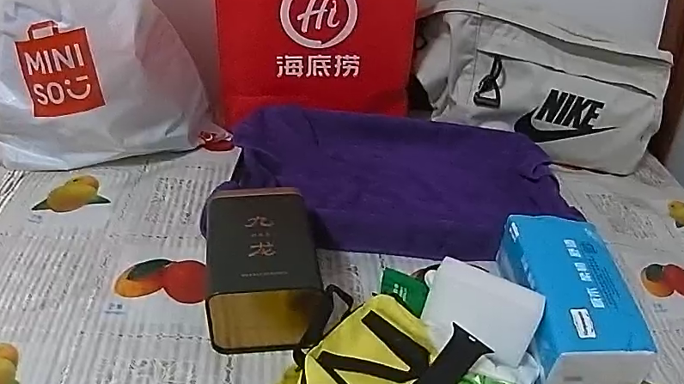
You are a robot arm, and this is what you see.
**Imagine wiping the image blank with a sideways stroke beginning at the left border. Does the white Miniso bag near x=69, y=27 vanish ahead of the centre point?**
Yes.

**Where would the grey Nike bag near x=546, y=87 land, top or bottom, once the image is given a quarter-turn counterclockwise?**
Top.

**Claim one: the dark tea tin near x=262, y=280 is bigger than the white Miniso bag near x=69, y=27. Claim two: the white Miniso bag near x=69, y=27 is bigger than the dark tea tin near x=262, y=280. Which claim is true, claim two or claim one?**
Claim two.

